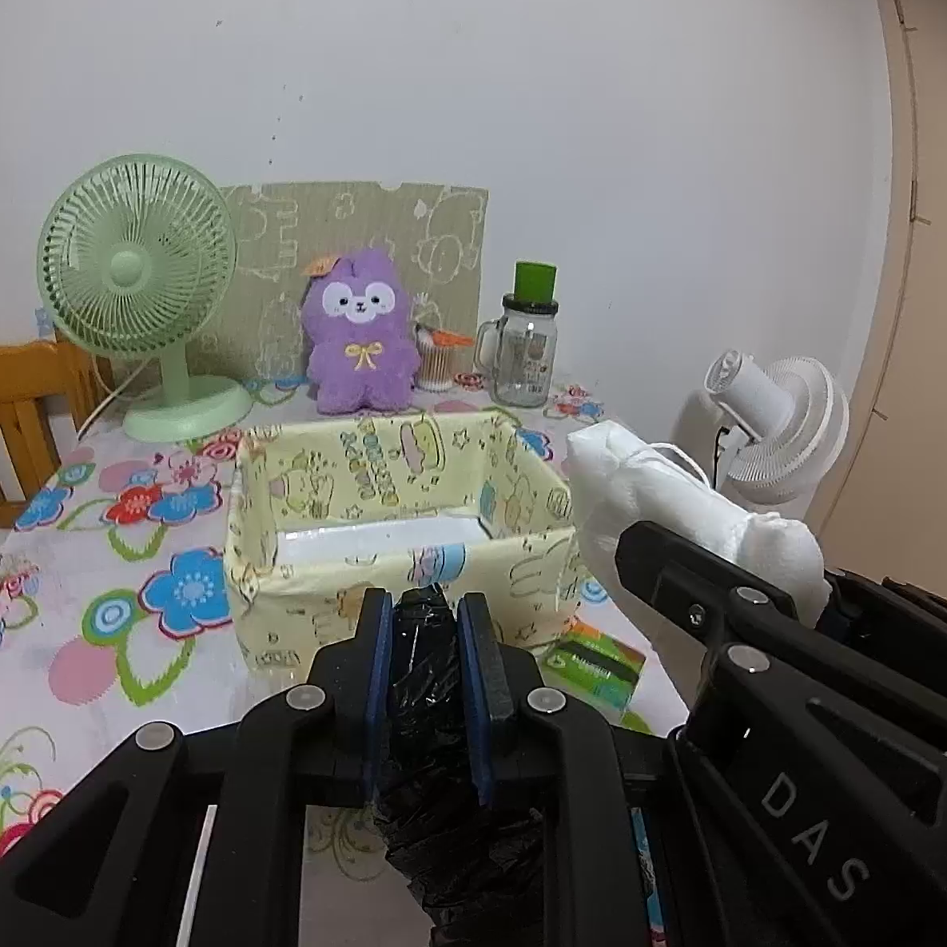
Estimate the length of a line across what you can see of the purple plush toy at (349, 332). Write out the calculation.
True size ≈ 13.0 cm
Edge pixels: (307, 336), (410, 327)
Size in the image = √((410 − 307)² + (336 − 327)²) = 103 px
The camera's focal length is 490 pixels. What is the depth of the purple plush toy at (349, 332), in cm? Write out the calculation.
Distance = focal length × true size / size in the image = 490 × 13.0 / 103 = 61.8 cm
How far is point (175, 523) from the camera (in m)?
0.391
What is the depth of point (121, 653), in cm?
27.0
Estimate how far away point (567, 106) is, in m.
0.548
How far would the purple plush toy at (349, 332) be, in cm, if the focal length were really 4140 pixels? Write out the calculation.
Distance = focal length × true size / size in the image = 4140 × 13.0 / 103 = 522.5 cm
